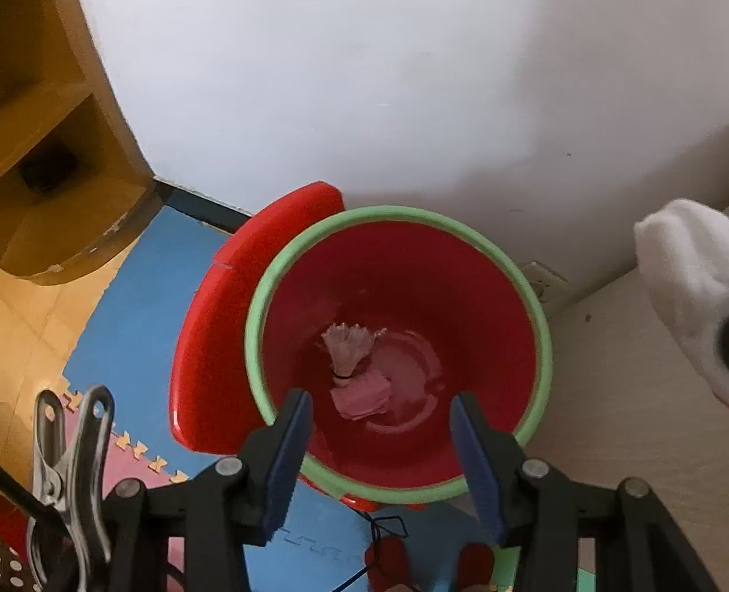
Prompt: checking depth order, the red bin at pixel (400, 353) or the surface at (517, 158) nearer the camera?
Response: surface at (517, 158)

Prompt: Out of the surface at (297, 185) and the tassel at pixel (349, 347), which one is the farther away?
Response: surface at (297, 185)

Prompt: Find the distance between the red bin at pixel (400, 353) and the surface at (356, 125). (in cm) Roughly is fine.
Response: 29

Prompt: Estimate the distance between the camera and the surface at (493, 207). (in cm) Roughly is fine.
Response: 39

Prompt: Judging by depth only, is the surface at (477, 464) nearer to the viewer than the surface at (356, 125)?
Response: Yes.

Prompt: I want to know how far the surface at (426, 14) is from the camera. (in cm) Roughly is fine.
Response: 23

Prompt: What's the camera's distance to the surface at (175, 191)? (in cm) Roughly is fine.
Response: 69

